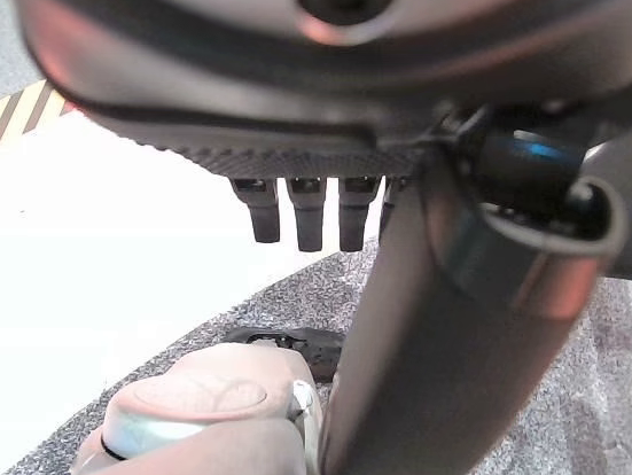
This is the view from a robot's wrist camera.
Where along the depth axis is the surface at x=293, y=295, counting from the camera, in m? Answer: 0.501 m
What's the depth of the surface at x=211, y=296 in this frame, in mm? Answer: 497 mm
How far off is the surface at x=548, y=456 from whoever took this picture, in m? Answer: 0.449 m
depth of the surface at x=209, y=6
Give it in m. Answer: 0.048 m
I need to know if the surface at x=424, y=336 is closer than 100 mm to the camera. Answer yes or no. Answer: Yes
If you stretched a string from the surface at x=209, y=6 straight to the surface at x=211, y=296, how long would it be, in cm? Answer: 48.2 cm
